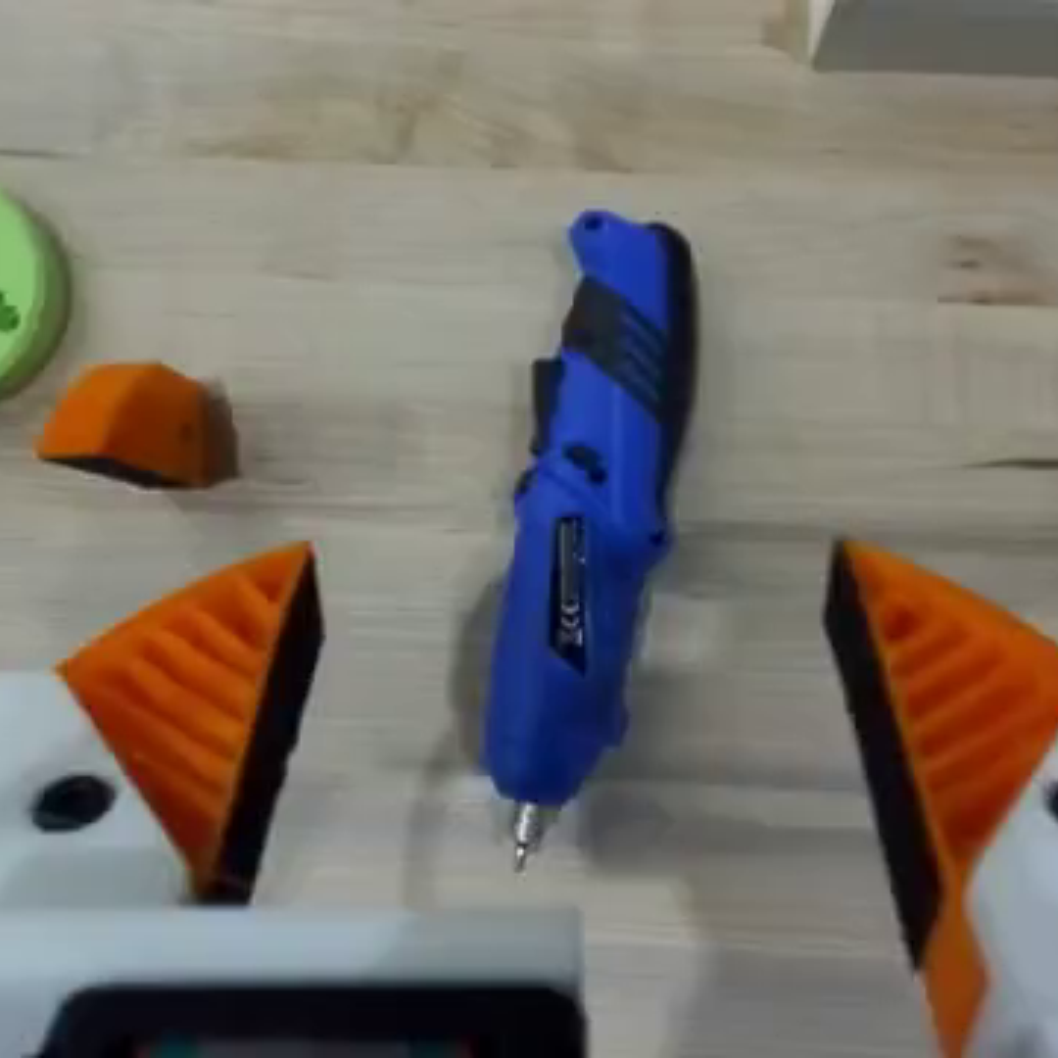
Could you tell me the width of the screwdriver? 51 mm.
The screwdriver is how far from the camera? 354 mm.
Quick question, how long is the screwdriver? 223 mm.
